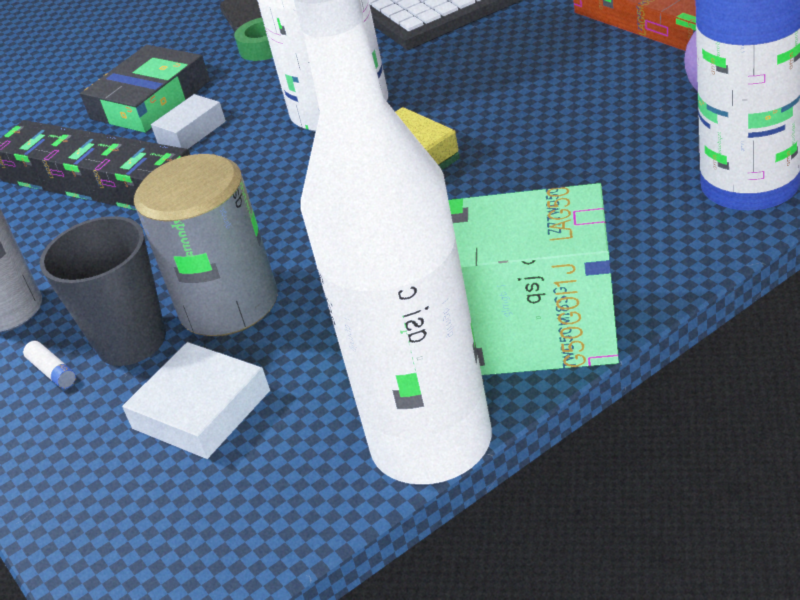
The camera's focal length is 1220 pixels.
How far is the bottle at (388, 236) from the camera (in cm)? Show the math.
Actual size: about 7.4 cm
Edge pixels: (313, 251), (452, 224)
Size in the image = sqrt((452 - 313)^2 + (251 - 224)^2) = 142 px
Distance = focal length * actual size / size in the image = 1220 * 7.4 / 142 = 63.6 cm
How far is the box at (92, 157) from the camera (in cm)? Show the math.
Actual size: about 5.7 cm
Edge pixels: (86, 198), (97, 133)
Size in the image = sqrt((97 - 86)^2 + (198 - 133)^2) = 66 px
Distance = focal length * actual size / size in the image = 1220 * 5.7 / 66 = 105.4 cm
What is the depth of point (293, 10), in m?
0.969
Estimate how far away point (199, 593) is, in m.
0.691
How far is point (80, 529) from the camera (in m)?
0.745
